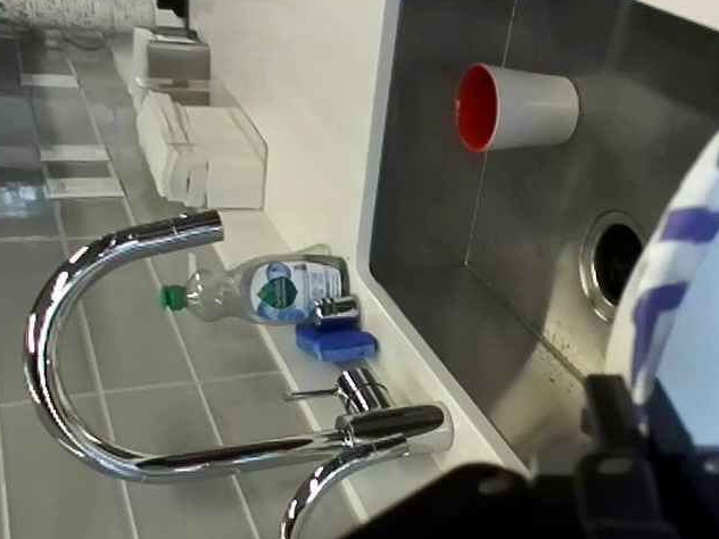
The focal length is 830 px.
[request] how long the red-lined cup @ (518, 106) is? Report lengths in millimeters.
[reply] Around 134 millimeters long.
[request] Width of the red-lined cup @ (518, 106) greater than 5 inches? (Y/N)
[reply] N
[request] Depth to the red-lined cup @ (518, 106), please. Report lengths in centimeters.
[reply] Its depth is about 87.1 centimeters.
